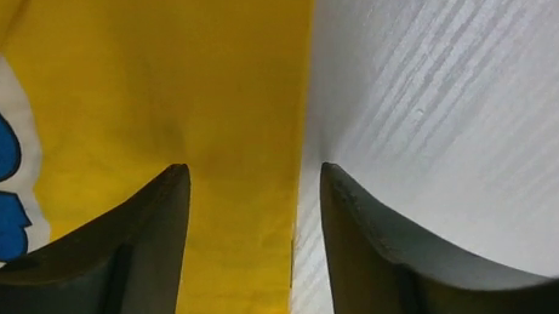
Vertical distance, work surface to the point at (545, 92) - 0.0 cm
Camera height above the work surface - 11.5 cm
